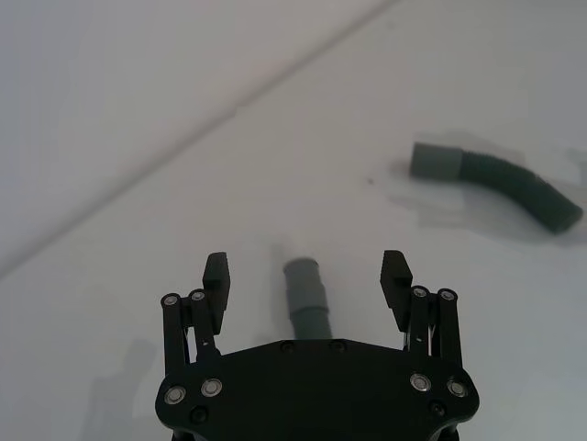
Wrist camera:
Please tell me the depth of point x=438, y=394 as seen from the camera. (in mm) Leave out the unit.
91

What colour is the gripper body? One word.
Black

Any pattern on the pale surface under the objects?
No, it looks mostly plain, with a few soft shadows and a small dark speck.

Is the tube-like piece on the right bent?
Yes, it curves.

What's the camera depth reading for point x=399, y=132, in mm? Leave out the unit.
364

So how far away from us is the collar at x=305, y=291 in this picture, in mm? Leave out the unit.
264

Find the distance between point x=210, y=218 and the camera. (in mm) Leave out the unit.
316

